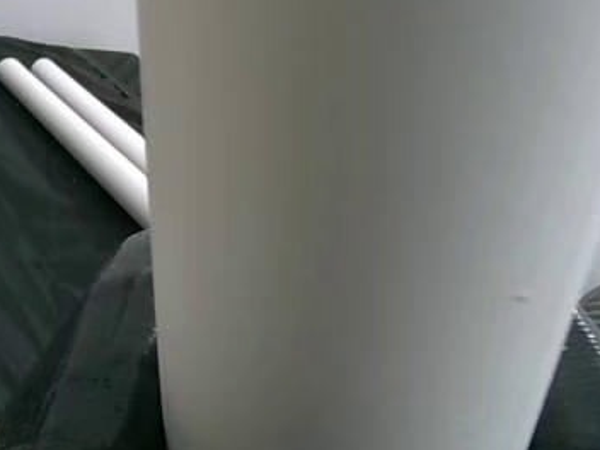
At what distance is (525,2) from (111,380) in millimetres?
45

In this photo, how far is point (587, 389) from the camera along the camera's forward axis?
65mm

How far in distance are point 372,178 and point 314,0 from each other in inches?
0.53

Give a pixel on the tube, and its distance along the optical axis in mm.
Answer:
(375, 198), 53 mm

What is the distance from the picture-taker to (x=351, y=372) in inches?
2.25

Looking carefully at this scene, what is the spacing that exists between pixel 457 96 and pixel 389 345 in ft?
0.07

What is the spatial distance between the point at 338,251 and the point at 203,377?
1.5 cm

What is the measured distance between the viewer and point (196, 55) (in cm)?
5.3

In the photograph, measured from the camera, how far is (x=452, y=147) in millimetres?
51

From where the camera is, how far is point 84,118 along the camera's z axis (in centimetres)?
61.2

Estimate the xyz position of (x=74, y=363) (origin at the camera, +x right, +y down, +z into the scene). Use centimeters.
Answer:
(-2.1, 1.3, 6.2)

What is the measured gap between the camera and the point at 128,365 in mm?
62

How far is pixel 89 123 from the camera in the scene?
0.61m

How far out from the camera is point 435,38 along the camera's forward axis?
0.156 feet

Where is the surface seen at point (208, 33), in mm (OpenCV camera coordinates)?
(-7, -15, 52)
